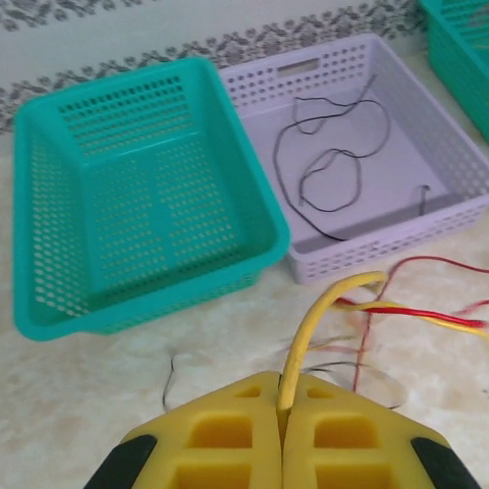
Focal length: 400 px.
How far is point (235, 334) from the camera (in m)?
0.445
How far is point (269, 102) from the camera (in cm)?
62.4
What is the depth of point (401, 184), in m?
0.542
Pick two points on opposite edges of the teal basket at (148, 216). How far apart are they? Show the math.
Real size ≈ 26.0 cm
Edge pixels: (14, 235), (255, 155)
Apparent size = √((255 − 14)² + (235 − 155)²) = 254 px
